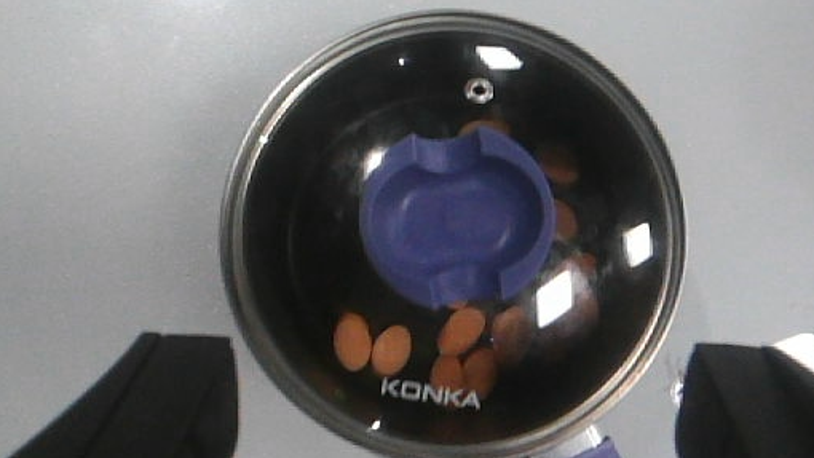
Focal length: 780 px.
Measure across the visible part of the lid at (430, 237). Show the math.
Actual span ~ 16.9 cm
Edge pixels: (222, 237), (682, 237)
Span in pixels = 682 - 222 = 460 px
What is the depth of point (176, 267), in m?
0.370
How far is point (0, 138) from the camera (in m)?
0.373
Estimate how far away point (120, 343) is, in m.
0.366
